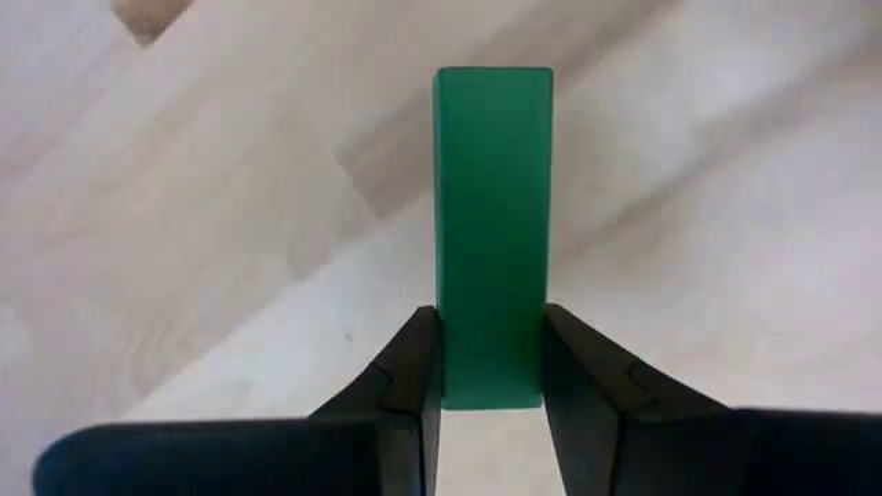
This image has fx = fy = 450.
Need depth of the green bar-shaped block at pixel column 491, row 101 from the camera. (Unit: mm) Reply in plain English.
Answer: The distance from the camera to the green bar-shaped block at pixel column 491, row 101 is 87 millimetres.
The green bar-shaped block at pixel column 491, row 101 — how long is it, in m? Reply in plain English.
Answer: Along its longest axis, the green bar-shaped block at pixel column 491, row 101 measures 0.070 metres.
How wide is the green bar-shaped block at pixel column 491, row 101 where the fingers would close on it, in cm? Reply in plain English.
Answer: To grasp the green bar-shaped block at pixel column 491, row 101, the gripper must open about 2.3 centimetres.
